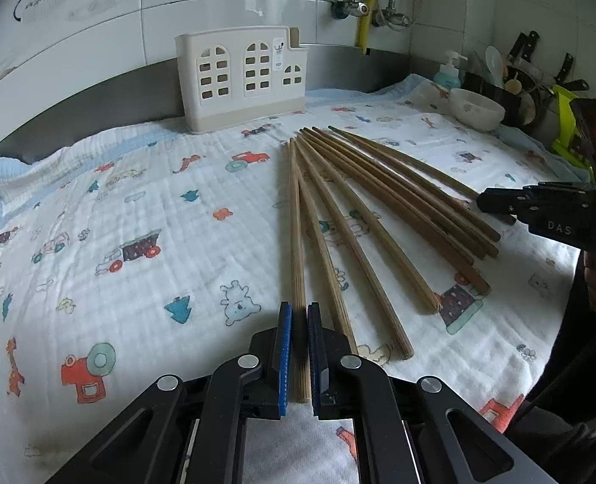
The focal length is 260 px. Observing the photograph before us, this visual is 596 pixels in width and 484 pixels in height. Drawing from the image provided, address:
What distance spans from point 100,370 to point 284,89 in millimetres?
393

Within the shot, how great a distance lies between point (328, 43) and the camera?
0.43 meters

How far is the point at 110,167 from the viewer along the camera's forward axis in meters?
0.26

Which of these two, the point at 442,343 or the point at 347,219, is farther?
the point at 347,219

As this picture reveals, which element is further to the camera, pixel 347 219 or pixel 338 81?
pixel 338 81

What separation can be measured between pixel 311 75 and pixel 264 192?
0.38 m

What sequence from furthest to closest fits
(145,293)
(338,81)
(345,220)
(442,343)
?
(338,81) > (345,220) > (145,293) > (442,343)

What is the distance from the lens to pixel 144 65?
0.29m

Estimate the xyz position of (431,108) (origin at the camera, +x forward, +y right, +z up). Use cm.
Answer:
(45.5, 28.6, 28.9)

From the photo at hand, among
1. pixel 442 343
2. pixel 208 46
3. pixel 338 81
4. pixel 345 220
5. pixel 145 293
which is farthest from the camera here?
pixel 338 81

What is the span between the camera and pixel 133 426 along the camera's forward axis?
0.04 metres

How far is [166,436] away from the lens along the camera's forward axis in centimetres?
4.4

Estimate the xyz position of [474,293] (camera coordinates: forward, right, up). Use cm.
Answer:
(13.3, 11.0, -3.2)

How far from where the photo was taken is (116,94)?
27.7 centimetres

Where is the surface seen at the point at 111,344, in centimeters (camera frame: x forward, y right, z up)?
(10.7, -10.2, -5.5)

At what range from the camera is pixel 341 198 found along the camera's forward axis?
19.9 centimetres

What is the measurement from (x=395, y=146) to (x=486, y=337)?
24.1 cm

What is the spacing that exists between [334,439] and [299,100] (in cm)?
42.2

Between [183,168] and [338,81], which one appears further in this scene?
[338,81]

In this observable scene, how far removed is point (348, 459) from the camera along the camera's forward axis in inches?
2.99

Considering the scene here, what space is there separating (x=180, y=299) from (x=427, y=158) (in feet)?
0.93

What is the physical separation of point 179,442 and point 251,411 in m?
0.02

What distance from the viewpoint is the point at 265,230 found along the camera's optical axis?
0.17m
